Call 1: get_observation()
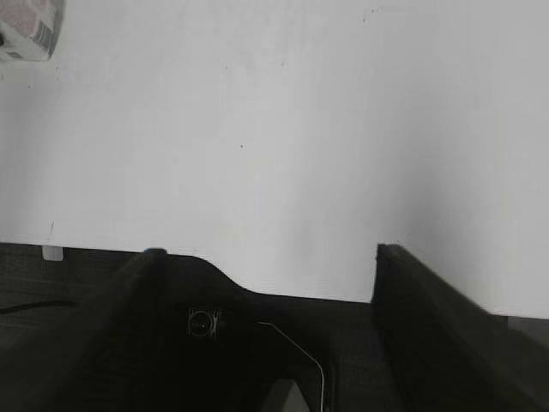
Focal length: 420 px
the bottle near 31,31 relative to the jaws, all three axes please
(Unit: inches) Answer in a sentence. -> Relative to the jaws and in their own frame, the bottle near 31,31 is 7.8 inches left, 1.9 inches up and 11.3 inches forward.
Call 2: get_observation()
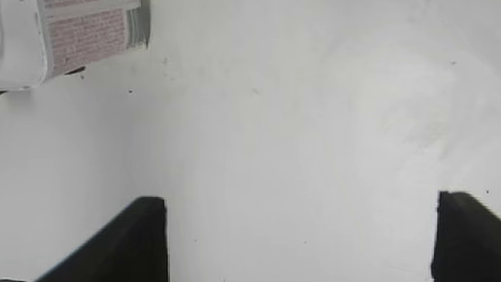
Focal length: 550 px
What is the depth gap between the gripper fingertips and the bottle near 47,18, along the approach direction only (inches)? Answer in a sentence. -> To be level with the bottle near 47,18, the gripper must still advance 5.0 inches.
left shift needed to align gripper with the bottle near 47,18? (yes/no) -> yes
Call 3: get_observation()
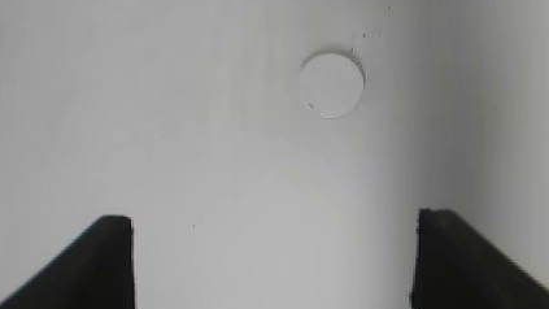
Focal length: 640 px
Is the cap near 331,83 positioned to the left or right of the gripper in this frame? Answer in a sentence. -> To bring the tool in line with the cap near 331,83, nudge it right.
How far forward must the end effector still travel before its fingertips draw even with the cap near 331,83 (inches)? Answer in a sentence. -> Looking down the gripper's axis, the fingertips are behind the cap near 331,83 by 9.9 inches.
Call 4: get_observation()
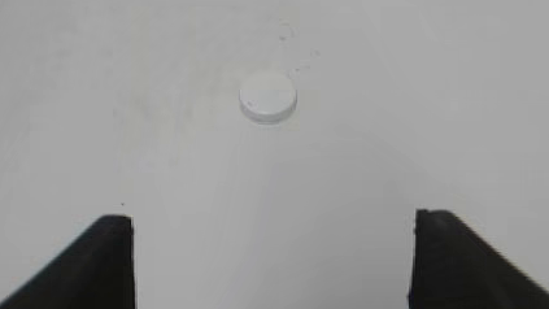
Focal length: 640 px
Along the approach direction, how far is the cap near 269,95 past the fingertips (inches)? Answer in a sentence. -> In the pointing direction, the distance still to close between the jaws and the cap near 269,95 is 12.1 inches.
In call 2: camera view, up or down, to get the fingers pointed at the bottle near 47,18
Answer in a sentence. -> In the camera picture, the jaws need to travel toward the bottle near 47,18 by going up.
